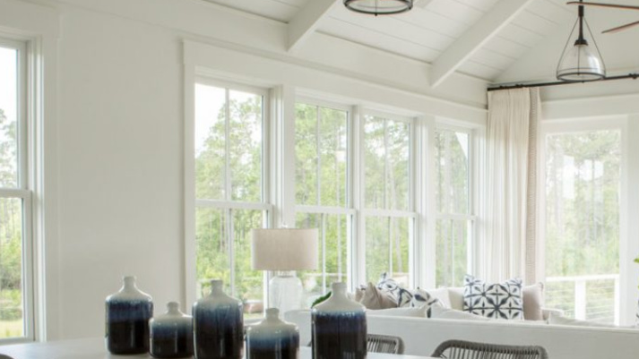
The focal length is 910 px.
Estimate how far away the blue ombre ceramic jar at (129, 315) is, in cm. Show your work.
Opposite edges: (129, 276), (129, 355)
Real span: about 29.9 cm
Apparent span = 355 - 276 = 79 px
Depth = focal length * real span / apparent span = 910 * 29.9 / 79 = 344.4 cm
